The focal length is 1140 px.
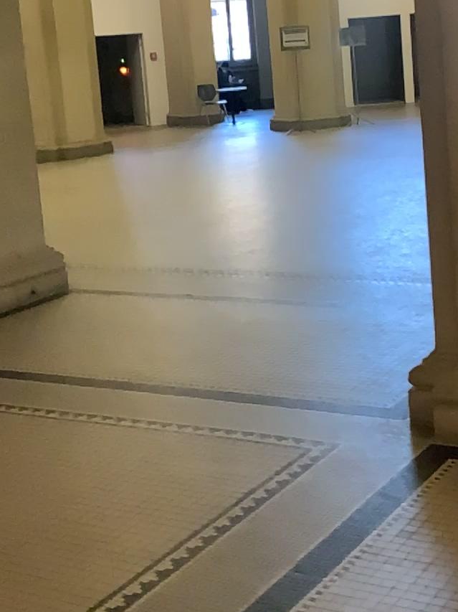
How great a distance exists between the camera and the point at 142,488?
4.22 metres

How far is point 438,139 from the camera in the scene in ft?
13.8

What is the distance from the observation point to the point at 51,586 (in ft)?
11.6

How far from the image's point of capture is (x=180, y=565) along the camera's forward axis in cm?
360

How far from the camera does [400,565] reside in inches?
136

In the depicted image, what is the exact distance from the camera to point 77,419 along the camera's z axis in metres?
5.02

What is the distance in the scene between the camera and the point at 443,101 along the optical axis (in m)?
4.17

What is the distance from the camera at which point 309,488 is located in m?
4.07
